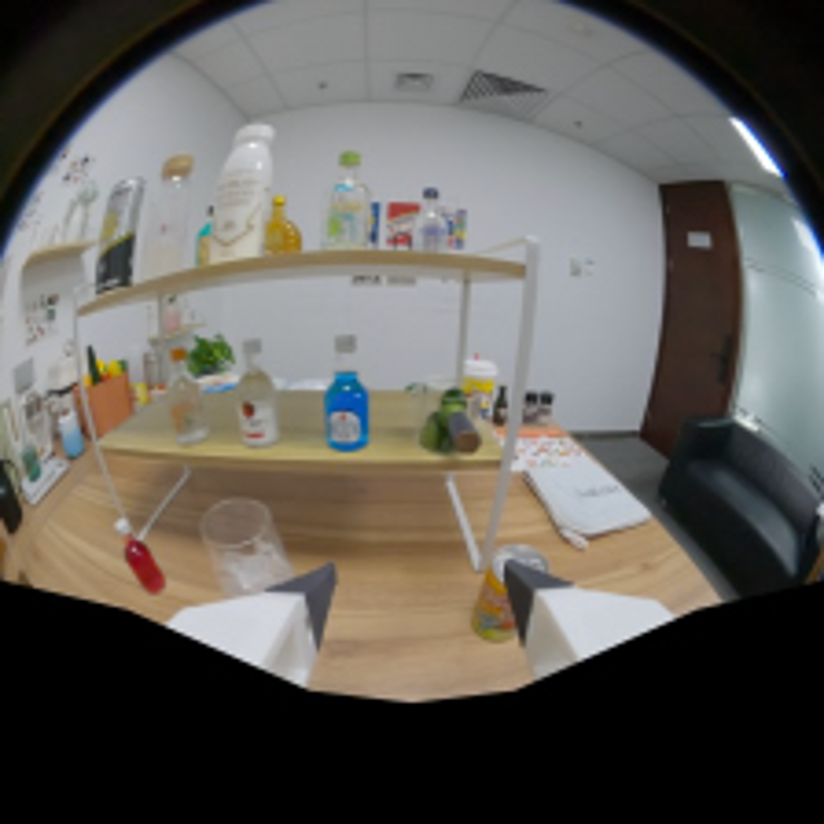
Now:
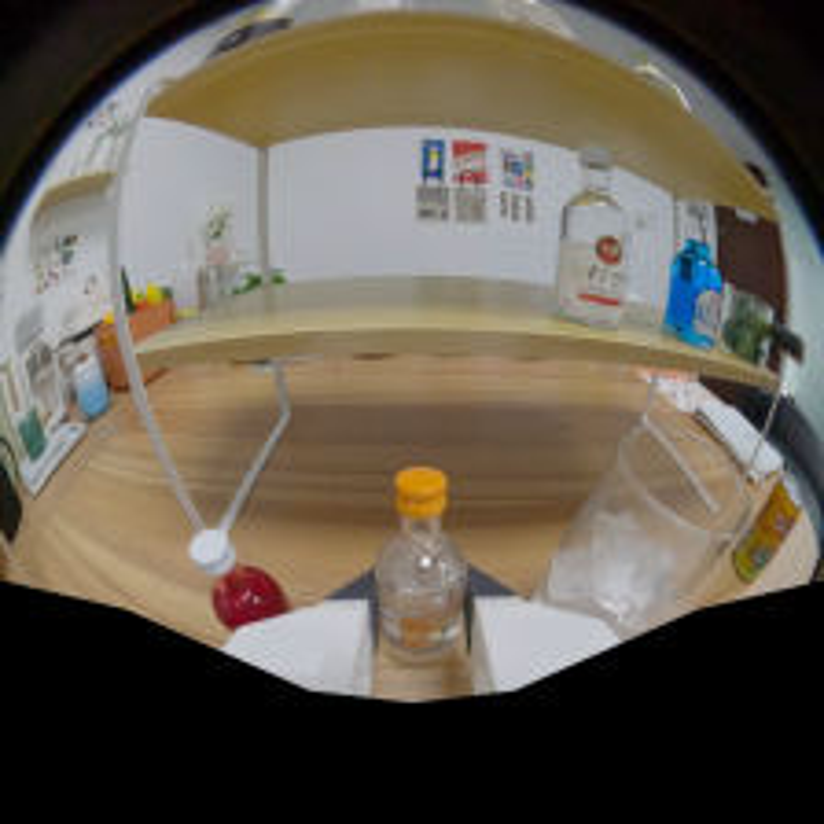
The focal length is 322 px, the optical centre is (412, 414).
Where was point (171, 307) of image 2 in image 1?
[126, 379]
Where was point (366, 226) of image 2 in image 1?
[305, 289]
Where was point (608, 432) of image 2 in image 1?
[399, 494]
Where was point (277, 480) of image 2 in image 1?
[172, 511]
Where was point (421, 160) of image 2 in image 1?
hidden
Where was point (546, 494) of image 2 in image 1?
[311, 536]
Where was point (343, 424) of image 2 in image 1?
[217, 481]
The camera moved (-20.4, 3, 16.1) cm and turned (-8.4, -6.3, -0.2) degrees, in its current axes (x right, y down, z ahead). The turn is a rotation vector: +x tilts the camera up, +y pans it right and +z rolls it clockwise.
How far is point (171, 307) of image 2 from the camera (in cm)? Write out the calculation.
Match in image 1: (126, 379)
Lens distortion: too large to triangulate
Depth by eye ≈ 50.2 cm
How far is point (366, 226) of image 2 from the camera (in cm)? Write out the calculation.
Match in image 1: (305, 289)
Lens distortion: too large to triangulate
Depth by eye ≈ 162.7 cm
